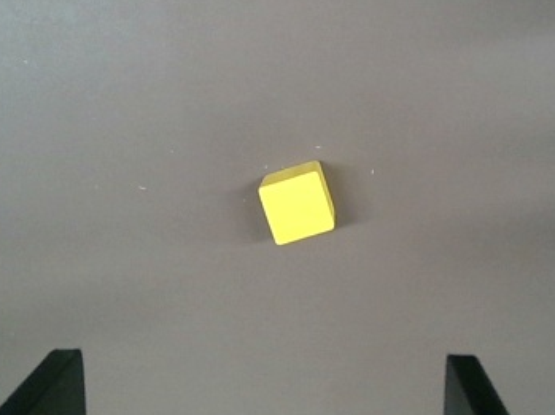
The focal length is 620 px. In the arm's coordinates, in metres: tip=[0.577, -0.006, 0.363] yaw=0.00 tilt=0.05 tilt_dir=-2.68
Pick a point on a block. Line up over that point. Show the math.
Block: at (298, 202)
Where the gripper would land: (311, 157)
Gap right in the image ≈ -0.009 m
Gap up in the image ≈ -0.027 m
Image right, in the arm's axes = (cos(yaw), sin(yaw)) = (cos(0.00), sin(0.00)) = (1.000, 0.000)
Image up, in the arm's axes = (-sin(yaw), cos(yaw)) = (0.000, 1.000)
Move = gap right * image right + gap up * image up = -0.009 * (1.000, 0.000) + (-0.027) * (0.000, 1.000) = (-0.009, -0.027) m
New position = tip + move = (0.577, -0.006) + (-0.009, -0.027) = (0.568, -0.033) m
Distance to move = sqrt((-0.009)^2 + (-0.027)^2) = 0.028 m
Lined up before moving (within 0.02 m)? 0.028 >= 0.02, so no
